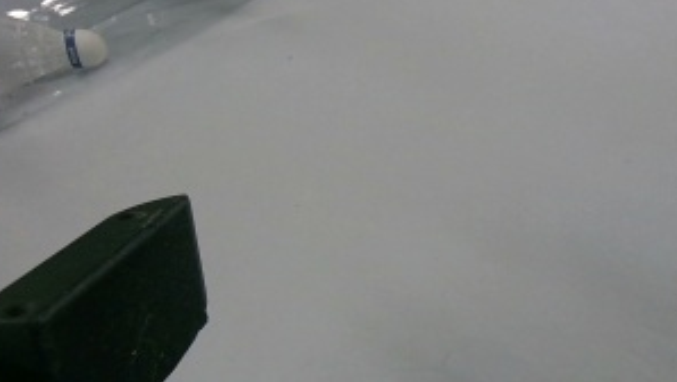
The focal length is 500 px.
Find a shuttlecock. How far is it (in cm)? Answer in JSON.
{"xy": [28, 53], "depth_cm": 33.1}
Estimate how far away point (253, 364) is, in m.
0.17
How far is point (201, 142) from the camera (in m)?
0.28
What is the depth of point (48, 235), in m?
0.24
